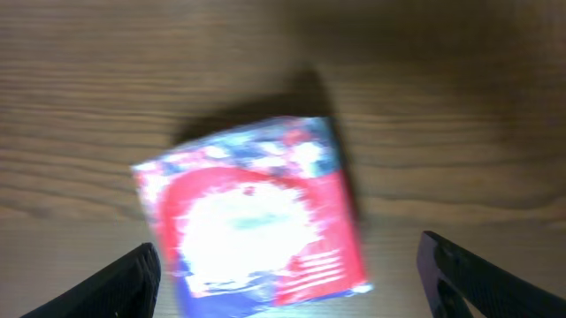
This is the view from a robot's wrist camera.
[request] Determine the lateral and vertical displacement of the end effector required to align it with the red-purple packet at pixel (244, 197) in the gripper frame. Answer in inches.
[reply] It's 0.9 inches left and 1.0 inches down.
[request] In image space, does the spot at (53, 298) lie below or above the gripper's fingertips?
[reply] The spot at (53, 298) appears below the gripper's fingertips in the photo.
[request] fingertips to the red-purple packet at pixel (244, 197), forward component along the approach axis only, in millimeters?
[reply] 81 millimeters more.
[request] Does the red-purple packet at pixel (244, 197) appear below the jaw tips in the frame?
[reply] No.
